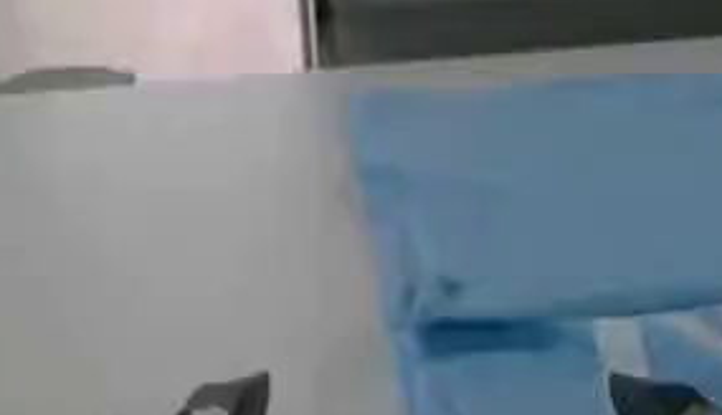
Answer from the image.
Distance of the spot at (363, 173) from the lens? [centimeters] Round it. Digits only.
41
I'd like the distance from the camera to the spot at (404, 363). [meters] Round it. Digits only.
0.28
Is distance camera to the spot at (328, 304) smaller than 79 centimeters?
yes
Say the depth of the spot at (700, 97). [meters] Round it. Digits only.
0.48
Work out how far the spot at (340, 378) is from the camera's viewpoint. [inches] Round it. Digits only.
11
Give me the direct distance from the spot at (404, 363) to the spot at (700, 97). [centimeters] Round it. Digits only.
29
